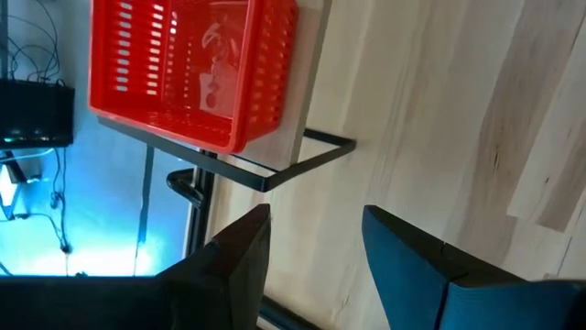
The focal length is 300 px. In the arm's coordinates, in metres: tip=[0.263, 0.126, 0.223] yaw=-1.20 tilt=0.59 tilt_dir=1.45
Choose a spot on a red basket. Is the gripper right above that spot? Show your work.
Red basket: at (192, 55)
Going straight down, the gripper lands at: (420, 169)
Gap right in the picture ~ -0.157 m
Gap up in the picture ~ 0.103 m
Picture right, in the arm's axes = (cos(yaw), sin(yaw)) = (cos(-1.20), sin(-1.20)) = (0.362, -0.932)
Picture up, in the arm's axes = (-sin(yaw), cos(yaw)) = (0.932, 0.362)
Move = gap right * picture right + gap up * picture up = -0.157 * (0.362, -0.932) + 0.103 * (0.932, 0.362) = (0.039, 0.184) m
Goal = tip + move = (0.263, 0.126) + (0.039, 0.184) = (0.302, 0.310) m
Distance to move = sqrt(0.039**2 + 0.184**2) = 0.188 m
Lined up (within 0.02 m)? 0.188 >= 0.02, so no
